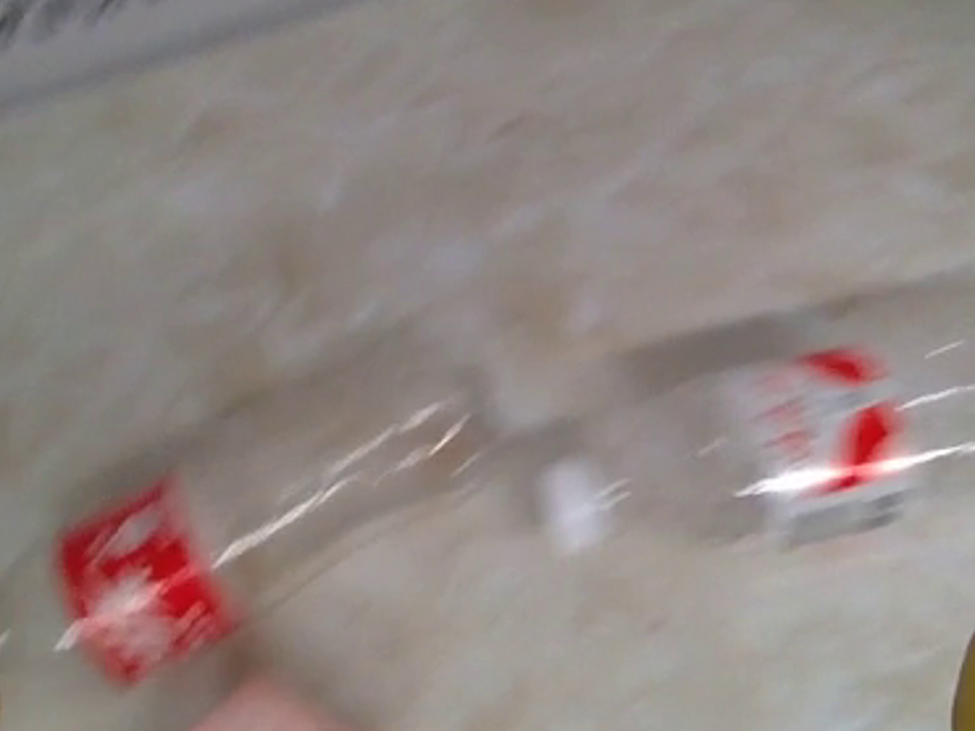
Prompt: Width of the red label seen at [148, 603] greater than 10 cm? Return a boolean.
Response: False

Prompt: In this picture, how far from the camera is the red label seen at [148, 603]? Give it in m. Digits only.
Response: 0.345

